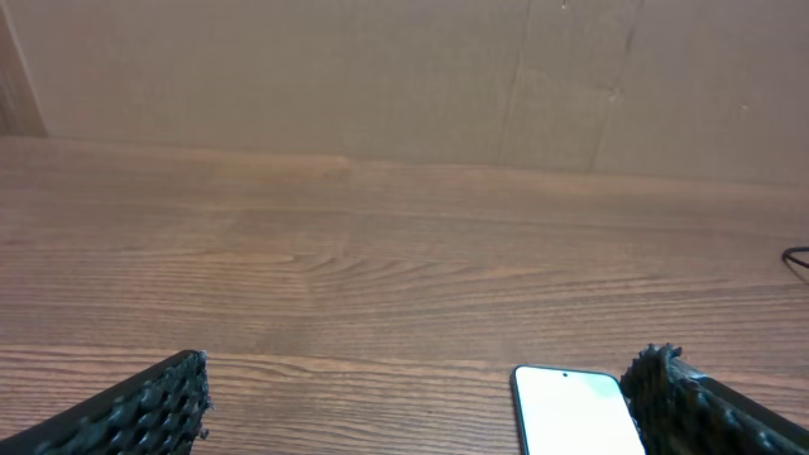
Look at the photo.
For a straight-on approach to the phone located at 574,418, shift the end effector 11 centimeters right and 15 centimeters down.
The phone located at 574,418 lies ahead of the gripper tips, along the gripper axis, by 11 centimeters.
